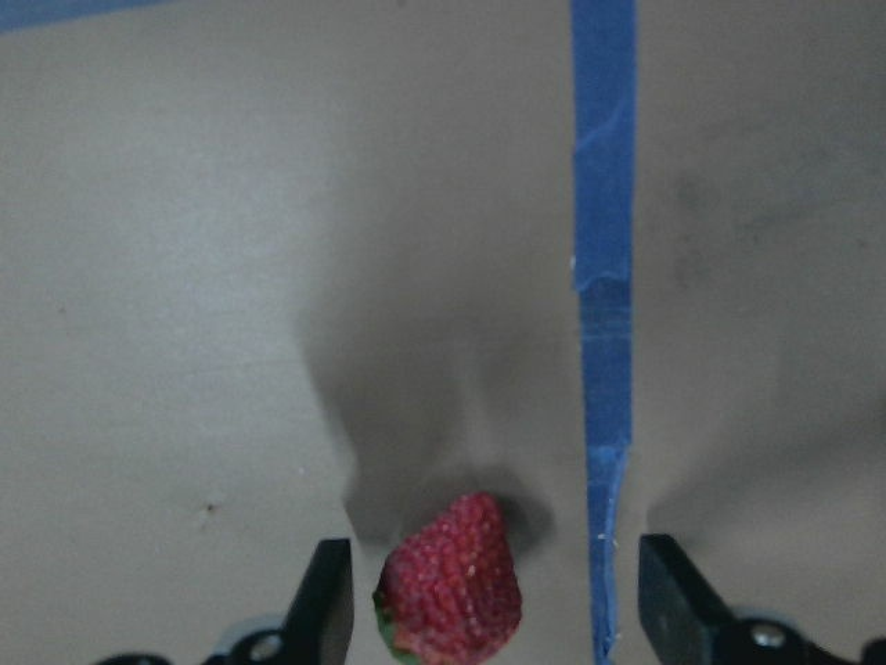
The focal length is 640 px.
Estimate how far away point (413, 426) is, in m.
0.14
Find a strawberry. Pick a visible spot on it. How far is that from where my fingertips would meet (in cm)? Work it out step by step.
Where the fingertips would meet: at (493, 566), depth ~ 16.0 cm
Strawberry: at (447, 595), depth ~ 13.0 cm
Ahead = object depth - fingertip depth = 13.0 - 16.0 = -3.0 cm
Right of the fingertips ~ -1.2 cm
Down from the fingertips ~ -0.5 cm
Distance = sqrt(ahead**2 + right**2 + down**2) = sqrt((-3.0)**2 + (-1.2)**2 + (-0.5)**2) = 3.3 cm
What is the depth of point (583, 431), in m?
0.14
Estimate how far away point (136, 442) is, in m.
0.14
